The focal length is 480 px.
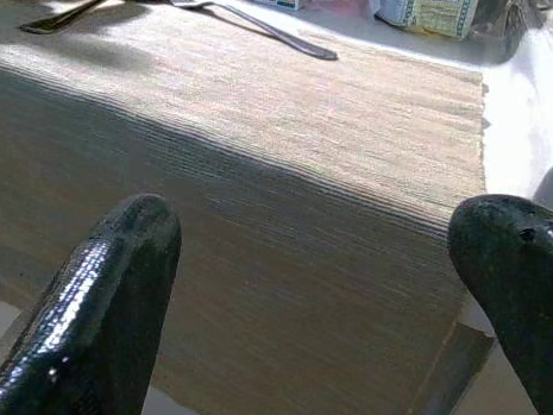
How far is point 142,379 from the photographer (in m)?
0.08

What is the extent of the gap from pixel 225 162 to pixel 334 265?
0.184ft

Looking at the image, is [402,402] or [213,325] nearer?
[402,402]

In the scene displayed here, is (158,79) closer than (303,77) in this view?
Yes

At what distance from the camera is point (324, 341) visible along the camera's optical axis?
200mm

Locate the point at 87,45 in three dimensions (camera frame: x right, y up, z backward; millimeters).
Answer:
(-101, 86, -253)

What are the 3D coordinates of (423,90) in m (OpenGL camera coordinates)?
(0.088, 0.070, -0.284)

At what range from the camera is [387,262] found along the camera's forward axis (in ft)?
0.55

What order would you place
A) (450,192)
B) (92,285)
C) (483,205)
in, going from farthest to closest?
1. (450,192)
2. (483,205)
3. (92,285)

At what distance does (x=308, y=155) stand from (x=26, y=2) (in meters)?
0.24

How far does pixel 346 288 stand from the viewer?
18.0 centimetres

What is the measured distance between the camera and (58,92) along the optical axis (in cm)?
20.4

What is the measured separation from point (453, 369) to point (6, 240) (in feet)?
0.85

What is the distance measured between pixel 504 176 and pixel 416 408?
9.8 cm

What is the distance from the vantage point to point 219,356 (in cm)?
24.5

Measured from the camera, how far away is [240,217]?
0.615 feet

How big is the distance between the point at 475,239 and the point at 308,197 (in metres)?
0.08

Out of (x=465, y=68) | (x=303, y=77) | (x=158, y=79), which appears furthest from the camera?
(x=465, y=68)

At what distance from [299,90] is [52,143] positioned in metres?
0.12

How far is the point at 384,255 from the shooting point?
0.546ft

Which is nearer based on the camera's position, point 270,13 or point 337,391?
point 337,391

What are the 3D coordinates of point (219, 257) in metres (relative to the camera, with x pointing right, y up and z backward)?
(-0.024, -0.021, -0.204)

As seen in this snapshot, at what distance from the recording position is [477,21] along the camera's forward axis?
1.592 feet
